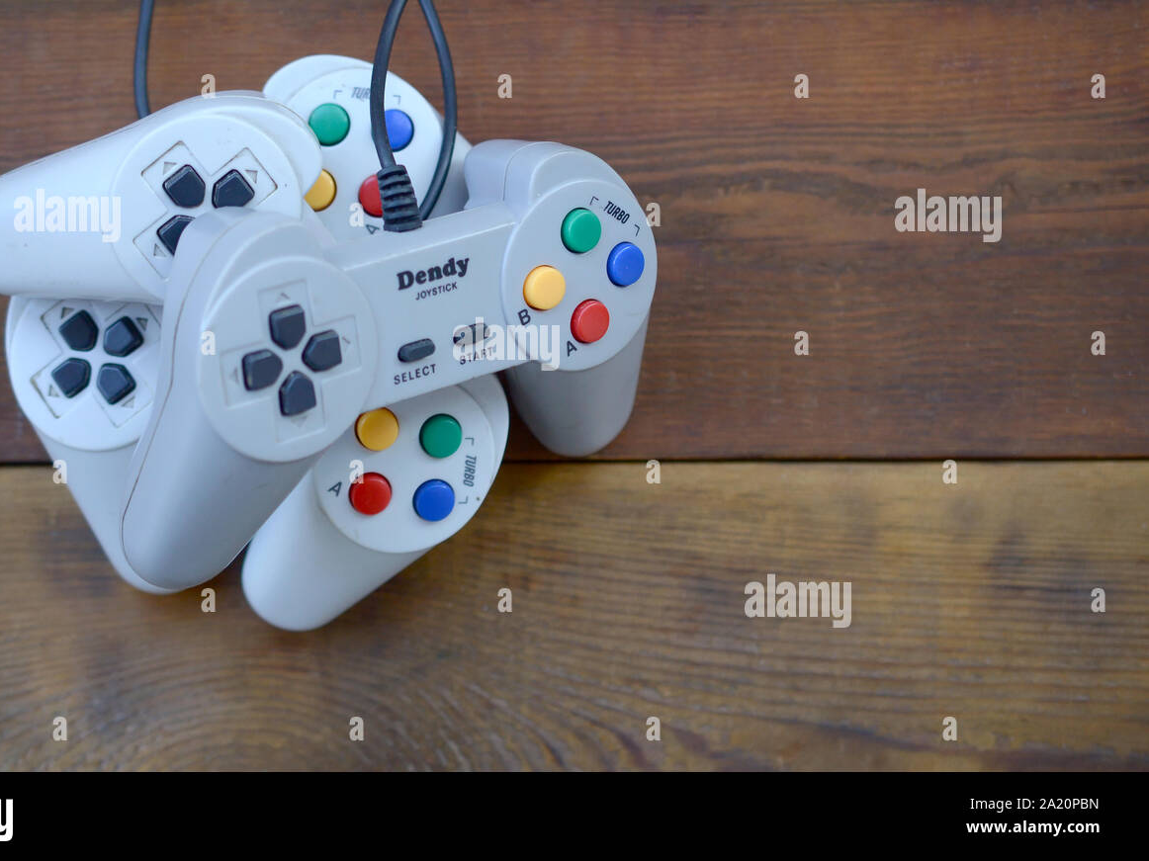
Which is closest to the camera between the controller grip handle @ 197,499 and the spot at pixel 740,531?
The controller grip handle @ 197,499
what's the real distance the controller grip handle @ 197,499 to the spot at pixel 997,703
Approx. 0.316 m
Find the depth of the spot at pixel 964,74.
Approx. 0.588 m
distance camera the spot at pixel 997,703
Approx. 0.582 m
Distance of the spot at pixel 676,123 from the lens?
Approx. 0.580 m
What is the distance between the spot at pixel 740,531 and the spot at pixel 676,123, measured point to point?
Approx. 0.156 m
